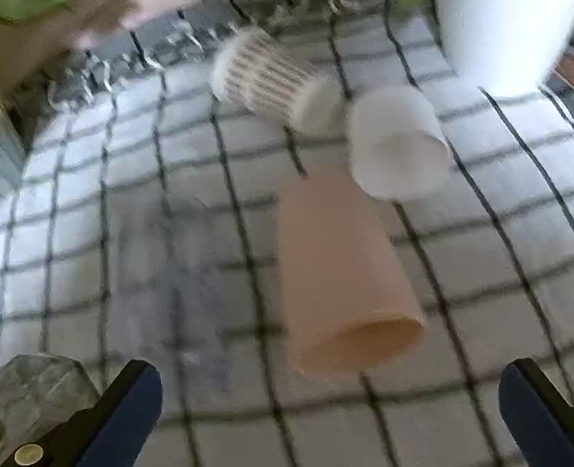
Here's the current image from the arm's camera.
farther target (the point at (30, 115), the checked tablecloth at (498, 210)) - The point at (30, 115).
